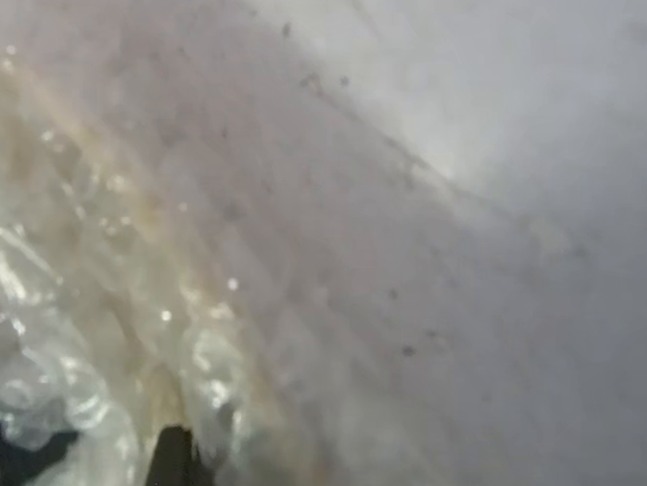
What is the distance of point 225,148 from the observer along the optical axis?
0.243 ft

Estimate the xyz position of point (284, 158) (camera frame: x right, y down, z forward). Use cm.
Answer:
(-0.5, -1.0, 7.0)

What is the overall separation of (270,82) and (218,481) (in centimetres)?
5.4

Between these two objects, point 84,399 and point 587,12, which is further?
point 84,399

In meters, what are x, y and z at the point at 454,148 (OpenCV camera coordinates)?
(0.013, -0.010, 0.060)

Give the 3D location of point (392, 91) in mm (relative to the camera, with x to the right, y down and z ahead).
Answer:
(7, -15, 60)

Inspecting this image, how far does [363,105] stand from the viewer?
6.2cm

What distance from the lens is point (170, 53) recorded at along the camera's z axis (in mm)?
71

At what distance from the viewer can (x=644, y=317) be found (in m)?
0.060

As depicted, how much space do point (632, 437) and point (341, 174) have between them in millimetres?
37

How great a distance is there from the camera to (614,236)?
0.189 ft

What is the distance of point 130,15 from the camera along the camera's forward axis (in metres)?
0.071

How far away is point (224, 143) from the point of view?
0.074m

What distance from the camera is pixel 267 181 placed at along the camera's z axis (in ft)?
0.242

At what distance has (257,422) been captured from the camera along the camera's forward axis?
0.273ft

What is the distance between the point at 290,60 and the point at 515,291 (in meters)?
0.034

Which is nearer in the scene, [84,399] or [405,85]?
[405,85]

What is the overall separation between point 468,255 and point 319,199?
1.8 cm

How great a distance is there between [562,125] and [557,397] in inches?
1.13
